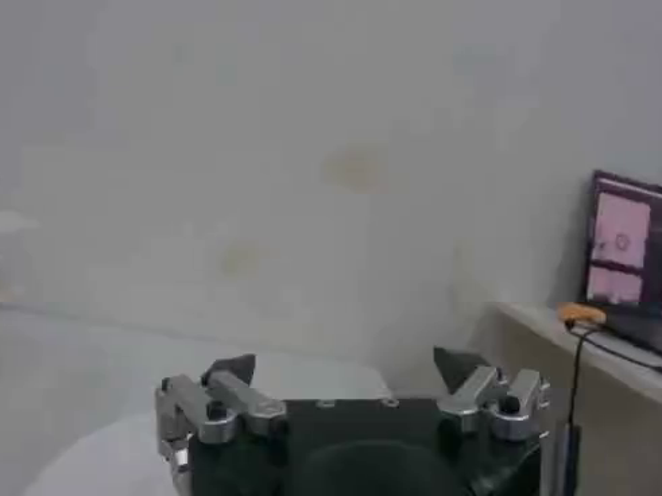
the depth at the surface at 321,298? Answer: About 0.718 meters.
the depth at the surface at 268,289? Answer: About 0.703 meters.
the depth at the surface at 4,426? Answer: About 0.400 meters.
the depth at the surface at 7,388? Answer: About 0.458 meters.
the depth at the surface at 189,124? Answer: About 0.649 meters.
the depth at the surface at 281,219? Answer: About 0.688 meters.
